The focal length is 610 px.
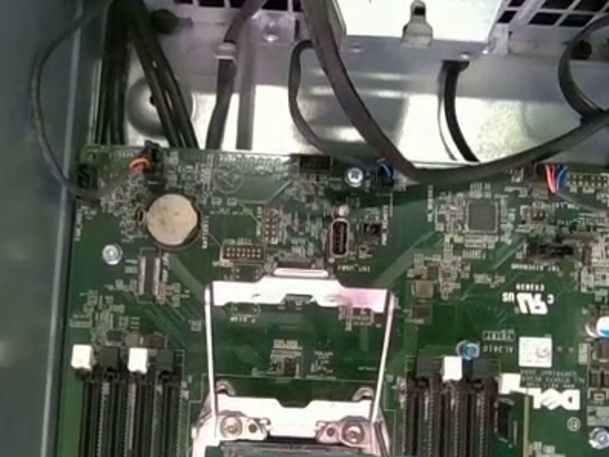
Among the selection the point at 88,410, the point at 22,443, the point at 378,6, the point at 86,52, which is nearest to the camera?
the point at 378,6

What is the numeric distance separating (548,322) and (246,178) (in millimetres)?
133

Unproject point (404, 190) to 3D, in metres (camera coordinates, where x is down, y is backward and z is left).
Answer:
(-0.015, -0.247, -0.040)

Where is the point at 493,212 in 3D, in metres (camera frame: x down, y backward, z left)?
(-0.006, -0.246, -0.075)

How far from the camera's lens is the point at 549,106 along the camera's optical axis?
269 mm

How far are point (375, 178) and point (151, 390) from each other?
0.120 metres

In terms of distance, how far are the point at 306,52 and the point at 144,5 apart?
0.230 ft

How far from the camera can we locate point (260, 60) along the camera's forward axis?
0.883ft

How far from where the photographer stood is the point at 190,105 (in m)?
0.268

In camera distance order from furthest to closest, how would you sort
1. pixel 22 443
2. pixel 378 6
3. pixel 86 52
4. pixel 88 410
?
pixel 86 52 > pixel 88 410 > pixel 22 443 > pixel 378 6

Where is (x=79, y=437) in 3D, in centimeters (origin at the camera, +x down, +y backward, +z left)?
(8.0, -22.6, 8.7)

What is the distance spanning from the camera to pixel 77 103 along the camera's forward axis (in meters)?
0.246

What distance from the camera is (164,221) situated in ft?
0.774

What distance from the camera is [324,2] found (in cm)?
18.2

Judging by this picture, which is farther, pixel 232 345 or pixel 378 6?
pixel 232 345

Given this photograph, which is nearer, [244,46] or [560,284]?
[560,284]

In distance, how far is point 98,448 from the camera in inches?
8.81

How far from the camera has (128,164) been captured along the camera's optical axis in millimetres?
245

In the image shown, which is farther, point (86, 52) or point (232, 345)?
point (86, 52)

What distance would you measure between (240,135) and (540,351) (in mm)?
151

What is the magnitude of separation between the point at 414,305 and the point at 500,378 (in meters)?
0.042

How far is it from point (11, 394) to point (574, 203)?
21.5 centimetres

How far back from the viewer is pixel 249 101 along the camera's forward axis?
26.7cm
